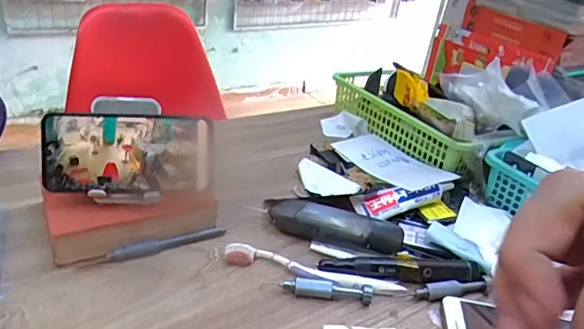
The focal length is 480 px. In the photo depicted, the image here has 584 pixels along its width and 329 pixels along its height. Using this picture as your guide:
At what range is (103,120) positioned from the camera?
45.7 cm

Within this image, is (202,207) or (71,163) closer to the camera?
(71,163)

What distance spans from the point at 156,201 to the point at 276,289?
14.8 centimetres

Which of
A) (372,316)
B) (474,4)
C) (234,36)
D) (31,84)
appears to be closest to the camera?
(372,316)

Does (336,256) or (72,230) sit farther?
(336,256)

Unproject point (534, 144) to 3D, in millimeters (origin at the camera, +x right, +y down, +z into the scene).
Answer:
(299, -25, 594)

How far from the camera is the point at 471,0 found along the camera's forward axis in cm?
76.5

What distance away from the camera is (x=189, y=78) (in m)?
1.21

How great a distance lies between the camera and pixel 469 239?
0.54 meters

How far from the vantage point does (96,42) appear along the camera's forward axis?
1.12 metres

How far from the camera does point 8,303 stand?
40.5 centimetres

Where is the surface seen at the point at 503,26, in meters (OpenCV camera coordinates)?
(0.328, -0.215, 0.746)

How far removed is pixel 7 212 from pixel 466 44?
70.4 centimetres

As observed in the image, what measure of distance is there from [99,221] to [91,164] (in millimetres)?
55

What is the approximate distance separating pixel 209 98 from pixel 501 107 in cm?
77.4

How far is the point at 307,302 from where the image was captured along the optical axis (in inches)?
17.60

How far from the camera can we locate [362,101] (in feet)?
2.43

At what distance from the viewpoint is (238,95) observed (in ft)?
9.01

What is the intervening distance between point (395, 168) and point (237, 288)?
0.29 m

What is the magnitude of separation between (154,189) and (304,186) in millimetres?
202

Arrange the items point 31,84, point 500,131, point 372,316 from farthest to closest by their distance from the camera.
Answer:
point 31,84 > point 500,131 > point 372,316

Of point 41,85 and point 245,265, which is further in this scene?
point 41,85

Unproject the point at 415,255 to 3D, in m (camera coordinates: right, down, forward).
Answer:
(0.132, 0.097, 0.514)
